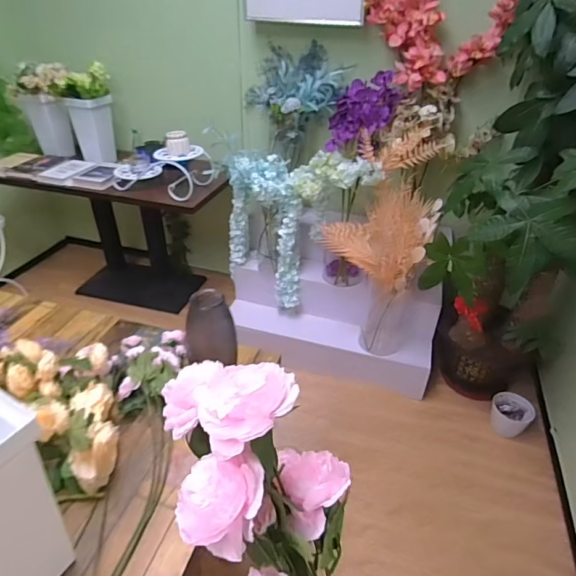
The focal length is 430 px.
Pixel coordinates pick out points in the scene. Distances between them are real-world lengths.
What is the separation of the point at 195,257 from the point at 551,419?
1.933 meters

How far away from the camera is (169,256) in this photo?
98.56 inches

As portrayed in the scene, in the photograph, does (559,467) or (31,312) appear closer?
(31,312)

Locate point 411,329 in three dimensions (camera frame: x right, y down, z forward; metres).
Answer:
(0.511, 0.173, 1.776)

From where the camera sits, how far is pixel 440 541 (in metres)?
1.470

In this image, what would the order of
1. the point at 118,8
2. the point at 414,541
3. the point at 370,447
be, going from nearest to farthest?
the point at 414,541 < the point at 370,447 < the point at 118,8

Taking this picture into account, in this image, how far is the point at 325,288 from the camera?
1.948 m

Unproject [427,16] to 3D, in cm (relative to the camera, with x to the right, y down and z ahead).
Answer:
(49.3, -95.9, 150.9)

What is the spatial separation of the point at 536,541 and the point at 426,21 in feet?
5.949

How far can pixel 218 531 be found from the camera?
26.0 centimetres

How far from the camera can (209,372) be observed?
351 mm

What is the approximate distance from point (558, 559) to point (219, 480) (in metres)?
1.555

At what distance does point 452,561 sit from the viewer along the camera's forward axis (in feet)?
4.637

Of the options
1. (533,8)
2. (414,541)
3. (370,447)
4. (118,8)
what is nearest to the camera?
(533,8)

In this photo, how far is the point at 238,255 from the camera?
197.7 centimetres

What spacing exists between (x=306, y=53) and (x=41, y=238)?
1.866 metres

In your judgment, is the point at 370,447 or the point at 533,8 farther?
the point at 370,447

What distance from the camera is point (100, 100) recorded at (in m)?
1.946

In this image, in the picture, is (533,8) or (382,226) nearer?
(533,8)

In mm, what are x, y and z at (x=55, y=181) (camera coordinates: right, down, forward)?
(-1053, -484, 1933)

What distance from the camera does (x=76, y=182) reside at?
192.7cm

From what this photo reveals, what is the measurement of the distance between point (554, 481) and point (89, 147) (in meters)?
2.408

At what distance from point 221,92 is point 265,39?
0.467 metres
